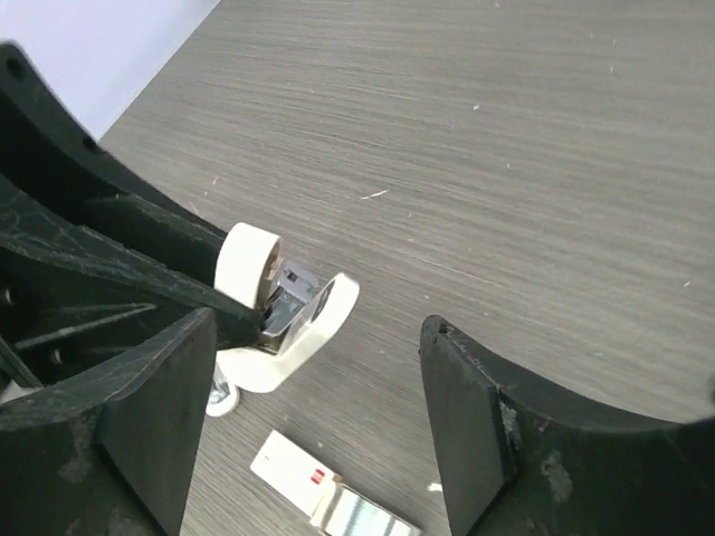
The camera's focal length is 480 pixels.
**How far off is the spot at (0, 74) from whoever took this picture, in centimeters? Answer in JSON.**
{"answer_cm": 14.3}

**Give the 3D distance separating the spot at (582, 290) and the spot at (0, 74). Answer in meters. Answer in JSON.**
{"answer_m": 0.333}

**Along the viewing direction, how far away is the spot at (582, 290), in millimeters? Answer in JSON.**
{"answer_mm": 333}

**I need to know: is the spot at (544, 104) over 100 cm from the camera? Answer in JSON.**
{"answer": false}

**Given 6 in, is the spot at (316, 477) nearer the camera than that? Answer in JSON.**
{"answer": false}

